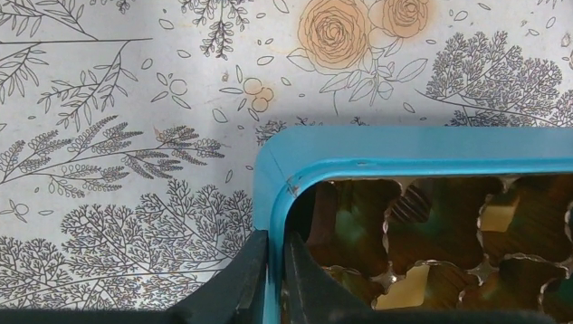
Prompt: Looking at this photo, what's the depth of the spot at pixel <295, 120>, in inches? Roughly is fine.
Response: about 8 inches

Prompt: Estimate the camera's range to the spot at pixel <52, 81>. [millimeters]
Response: about 179 millimeters

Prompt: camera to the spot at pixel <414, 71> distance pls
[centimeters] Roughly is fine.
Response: about 22 centimeters

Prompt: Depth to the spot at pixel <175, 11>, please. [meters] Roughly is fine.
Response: about 0.19 meters

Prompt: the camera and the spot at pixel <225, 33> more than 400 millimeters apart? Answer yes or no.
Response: no

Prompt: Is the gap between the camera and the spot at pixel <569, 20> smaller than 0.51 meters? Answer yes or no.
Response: yes

